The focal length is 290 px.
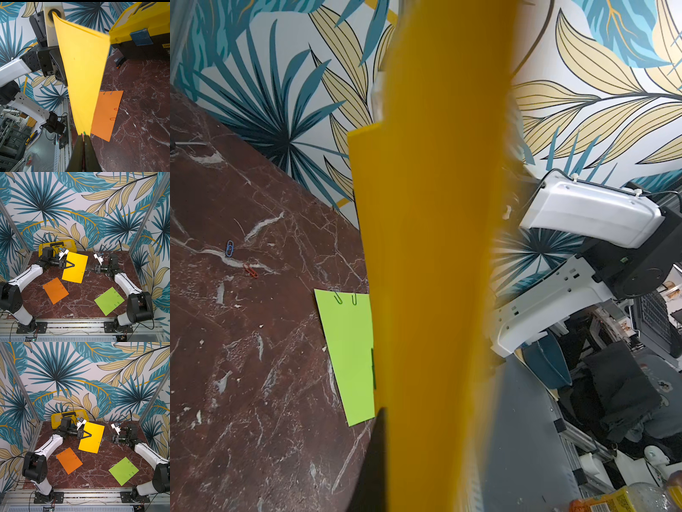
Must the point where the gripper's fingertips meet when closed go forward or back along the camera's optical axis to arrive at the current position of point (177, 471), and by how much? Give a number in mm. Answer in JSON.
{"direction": "forward", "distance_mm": 141}

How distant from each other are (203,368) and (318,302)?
199 millimetres

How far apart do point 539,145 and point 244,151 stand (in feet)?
2.12

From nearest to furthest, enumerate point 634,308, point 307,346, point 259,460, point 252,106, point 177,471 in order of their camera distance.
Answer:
1. point 177,471
2. point 259,460
3. point 307,346
4. point 252,106
5. point 634,308

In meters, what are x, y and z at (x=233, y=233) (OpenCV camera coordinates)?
(-0.313, -0.035, 0.429)

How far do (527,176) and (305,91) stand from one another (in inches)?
20.04

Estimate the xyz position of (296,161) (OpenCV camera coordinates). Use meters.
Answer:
(-0.315, -0.215, 0.661)

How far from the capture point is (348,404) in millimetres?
412

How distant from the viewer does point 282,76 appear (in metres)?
0.57

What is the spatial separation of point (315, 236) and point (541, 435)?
28.51 inches

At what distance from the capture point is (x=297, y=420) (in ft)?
1.12

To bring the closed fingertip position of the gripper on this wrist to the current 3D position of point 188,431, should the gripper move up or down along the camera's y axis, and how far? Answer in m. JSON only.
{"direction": "down", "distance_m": 0.112}

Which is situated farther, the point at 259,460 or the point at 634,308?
the point at 634,308

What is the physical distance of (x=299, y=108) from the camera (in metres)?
0.60

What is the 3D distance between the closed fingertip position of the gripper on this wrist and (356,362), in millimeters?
404

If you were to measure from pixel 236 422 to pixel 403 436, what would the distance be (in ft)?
1.05

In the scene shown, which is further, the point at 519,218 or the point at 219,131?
the point at 219,131

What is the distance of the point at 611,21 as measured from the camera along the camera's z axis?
56.7 centimetres

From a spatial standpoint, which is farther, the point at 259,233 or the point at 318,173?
the point at 318,173

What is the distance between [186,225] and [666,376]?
2.94 m

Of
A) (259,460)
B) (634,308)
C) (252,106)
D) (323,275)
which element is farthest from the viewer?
(634,308)

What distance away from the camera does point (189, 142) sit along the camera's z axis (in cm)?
46.7

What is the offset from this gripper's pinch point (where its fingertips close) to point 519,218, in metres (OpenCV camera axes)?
(0.113, -0.090, 0.244)

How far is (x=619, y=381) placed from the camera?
2.37 meters

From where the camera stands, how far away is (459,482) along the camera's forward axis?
63 millimetres

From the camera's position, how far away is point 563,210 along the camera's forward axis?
0.35 metres

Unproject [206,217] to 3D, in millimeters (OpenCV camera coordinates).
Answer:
(-341, -56, 408)
